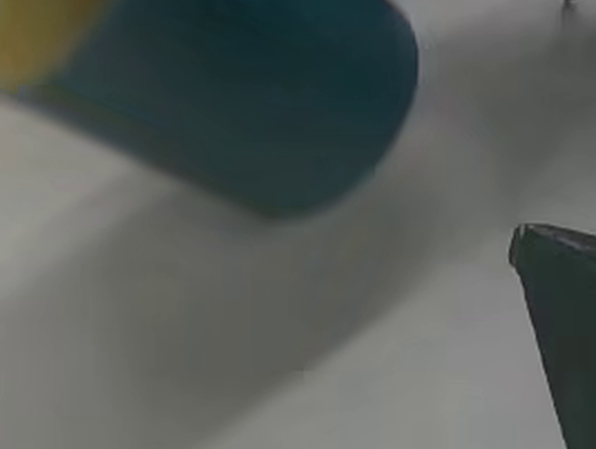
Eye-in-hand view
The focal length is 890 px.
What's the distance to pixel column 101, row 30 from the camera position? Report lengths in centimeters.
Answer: 19.2 centimeters.
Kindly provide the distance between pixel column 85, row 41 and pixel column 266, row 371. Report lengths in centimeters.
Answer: 12.1 centimeters.
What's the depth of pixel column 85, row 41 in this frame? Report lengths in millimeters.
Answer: 192 millimeters.
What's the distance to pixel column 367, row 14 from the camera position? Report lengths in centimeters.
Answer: 24.0 centimeters.
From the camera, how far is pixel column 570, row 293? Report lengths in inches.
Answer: 3.8 inches.
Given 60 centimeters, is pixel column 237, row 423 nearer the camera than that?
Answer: Yes.
